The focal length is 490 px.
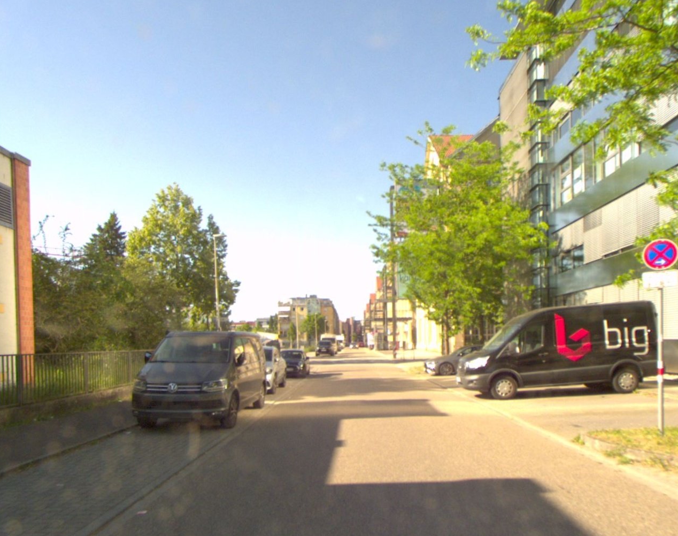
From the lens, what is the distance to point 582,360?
1261 cm

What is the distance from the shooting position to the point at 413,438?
8171 millimetres

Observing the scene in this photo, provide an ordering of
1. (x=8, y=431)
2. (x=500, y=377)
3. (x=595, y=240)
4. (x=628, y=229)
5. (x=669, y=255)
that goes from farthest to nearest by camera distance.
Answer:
(x=595, y=240) > (x=628, y=229) > (x=500, y=377) > (x=8, y=431) > (x=669, y=255)

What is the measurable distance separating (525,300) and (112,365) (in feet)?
59.6

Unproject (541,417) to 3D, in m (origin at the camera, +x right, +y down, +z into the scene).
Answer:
(4.45, 3.26, 10.10)

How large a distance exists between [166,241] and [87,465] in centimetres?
3175

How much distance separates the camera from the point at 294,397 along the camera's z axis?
15.8 m

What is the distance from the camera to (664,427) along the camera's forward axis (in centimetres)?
831

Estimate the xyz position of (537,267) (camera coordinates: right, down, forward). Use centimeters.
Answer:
(1090, 9, 2663)

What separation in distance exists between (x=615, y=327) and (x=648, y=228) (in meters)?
6.49

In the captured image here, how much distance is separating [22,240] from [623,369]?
16.0 meters

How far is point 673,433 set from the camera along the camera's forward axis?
7.95 metres

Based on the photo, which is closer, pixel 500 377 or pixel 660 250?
pixel 660 250

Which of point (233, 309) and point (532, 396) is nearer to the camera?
point (532, 396)

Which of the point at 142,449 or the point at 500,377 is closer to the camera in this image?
the point at 142,449

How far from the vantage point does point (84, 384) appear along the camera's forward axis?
1215cm

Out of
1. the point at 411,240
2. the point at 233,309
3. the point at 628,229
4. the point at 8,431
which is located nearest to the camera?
the point at 8,431

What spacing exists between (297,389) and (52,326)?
29.2 ft

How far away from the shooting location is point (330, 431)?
29.9ft

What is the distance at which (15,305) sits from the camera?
12.1 m

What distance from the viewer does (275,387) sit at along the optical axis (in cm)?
1601

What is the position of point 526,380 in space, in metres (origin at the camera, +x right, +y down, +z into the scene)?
(5.06, 3.00, 12.53)

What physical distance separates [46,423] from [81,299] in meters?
7.77
